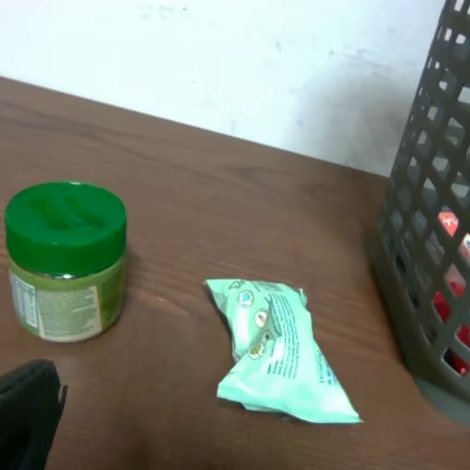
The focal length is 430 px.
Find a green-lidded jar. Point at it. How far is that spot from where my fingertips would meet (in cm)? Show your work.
Where the fingertips would meet: pixel (260, 385), depth ≈ 9.5 cm
Green-lidded jar: pixel (68, 214), depth ≈ 24.4 cm
Ahead = object depth - fingertip depth = 24.4 - 9.5 = 14.9 cm
Right of the fingertips ≈ -11.2 cm
Down from the fingertips ≈ -4.6 cm
Straight-line distance = √(ahead² + right² + down²) = √(14.9² + (-11.2)² + (-4.6)²) = 19.2 cm
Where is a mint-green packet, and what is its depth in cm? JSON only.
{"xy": [280, 379], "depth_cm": 24.0}
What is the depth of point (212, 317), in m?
0.318
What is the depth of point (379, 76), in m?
0.548
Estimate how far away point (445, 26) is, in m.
0.297
